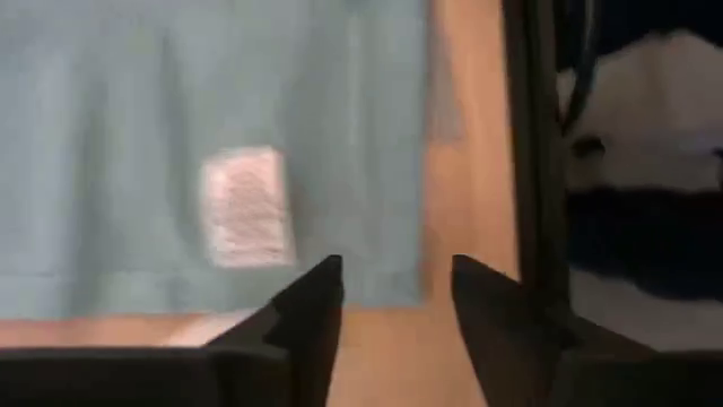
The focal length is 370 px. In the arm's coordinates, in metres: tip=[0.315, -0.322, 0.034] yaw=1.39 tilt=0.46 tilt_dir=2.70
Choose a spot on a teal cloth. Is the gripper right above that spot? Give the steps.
Teal cloth: pixel (149, 84)
Where the gripper would land: (383, 265)
Error right in the picture ~ -0.084 m
Error up in the picture ~ 0.065 m
Picture right, in the arm's axes = (cos(yaw), sin(yaw)) = (cos(1.39), sin(1.39)) = (0.180, 0.984)
Picture up, in the arm's axes = (-sin(yaw), cos(yaw)) = (-0.984, 0.180)
Move = error right * picture right + error up * picture up = -0.084 * (0.180, 0.984) + 0.065 * (-0.984, 0.180) = (-0.079, -0.071) m
New position = tip + move = (0.315, -0.322) + (-0.079, -0.071) = (0.236, -0.393) m
Length of the move = sqrt((-0.079)**2 + (-0.071)**2) = 0.106 m
Lined up (within 0.02 m)? 0.106 >= 0.02, so no
